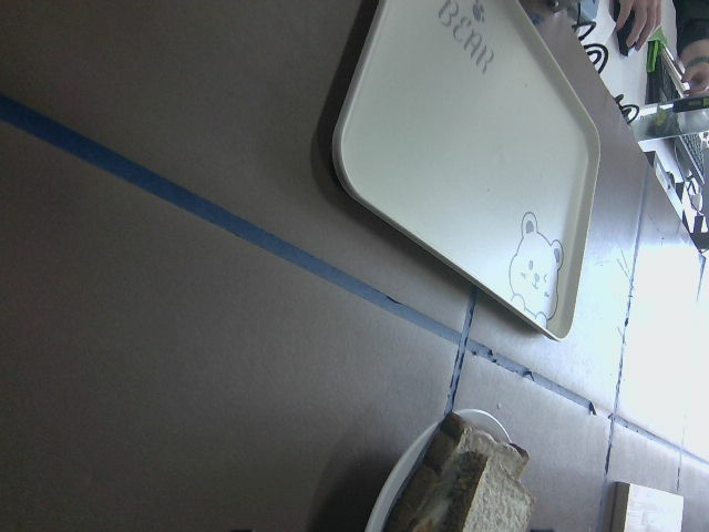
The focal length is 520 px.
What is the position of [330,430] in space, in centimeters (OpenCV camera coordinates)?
(-1.5, 10.0, 31.9)

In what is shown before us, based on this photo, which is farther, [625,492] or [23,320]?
[625,492]

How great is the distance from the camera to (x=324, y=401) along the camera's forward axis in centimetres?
31.5

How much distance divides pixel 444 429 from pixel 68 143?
0.881 ft

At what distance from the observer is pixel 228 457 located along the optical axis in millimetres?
268

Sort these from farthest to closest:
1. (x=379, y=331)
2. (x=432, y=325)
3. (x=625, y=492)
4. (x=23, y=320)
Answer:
(x=625, y=492) > (x=432, y=325) > (x=379, y=331) > (x=23, y=320)

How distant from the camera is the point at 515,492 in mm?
365

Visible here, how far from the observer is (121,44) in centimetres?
22.9

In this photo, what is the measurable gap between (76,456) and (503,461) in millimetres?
273

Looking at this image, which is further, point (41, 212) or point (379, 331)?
point (379, 331)

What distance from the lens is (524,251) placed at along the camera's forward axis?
19.51 inches

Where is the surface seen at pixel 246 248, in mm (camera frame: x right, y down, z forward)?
(-58, -11, 275)

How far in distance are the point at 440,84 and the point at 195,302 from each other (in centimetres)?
25.9

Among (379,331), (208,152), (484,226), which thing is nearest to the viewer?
(208,152)

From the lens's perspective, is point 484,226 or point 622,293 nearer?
point 484,226

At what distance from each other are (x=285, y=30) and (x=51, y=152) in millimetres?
147

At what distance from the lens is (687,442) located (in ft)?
3.125

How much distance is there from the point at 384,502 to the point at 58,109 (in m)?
0.266

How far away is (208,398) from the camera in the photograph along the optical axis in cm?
26.0

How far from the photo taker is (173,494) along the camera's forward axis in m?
0.247

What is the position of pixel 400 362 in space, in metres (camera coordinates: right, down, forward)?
(0.032, 0.067, 0.366)

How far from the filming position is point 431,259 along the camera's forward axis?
39.1 centimetres

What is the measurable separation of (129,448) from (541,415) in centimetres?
41.7
